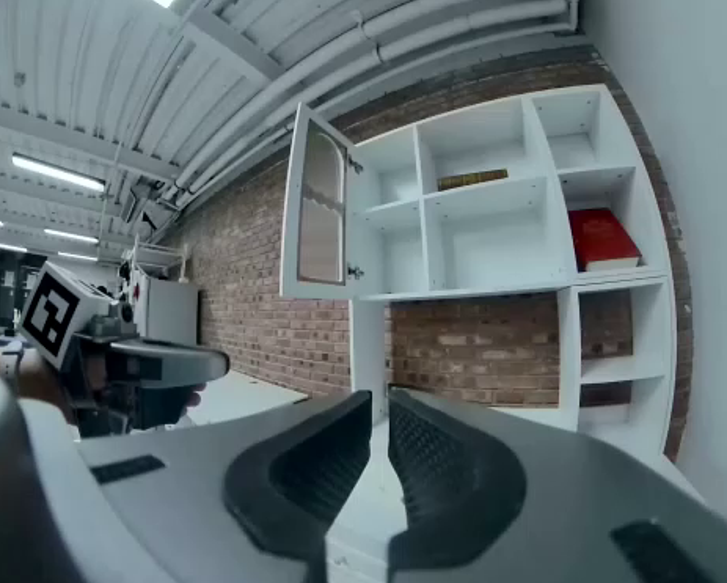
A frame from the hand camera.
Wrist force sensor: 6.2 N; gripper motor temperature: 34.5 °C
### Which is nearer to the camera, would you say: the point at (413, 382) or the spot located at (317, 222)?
spot located at (317, 222)

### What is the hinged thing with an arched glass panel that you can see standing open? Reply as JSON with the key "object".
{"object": "cabinet door"}

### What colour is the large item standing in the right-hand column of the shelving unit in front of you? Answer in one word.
Red

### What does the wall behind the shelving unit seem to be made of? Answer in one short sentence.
The wall seems to be made of brick.

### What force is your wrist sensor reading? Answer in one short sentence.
My wrist force sensor reads 6.2 N.

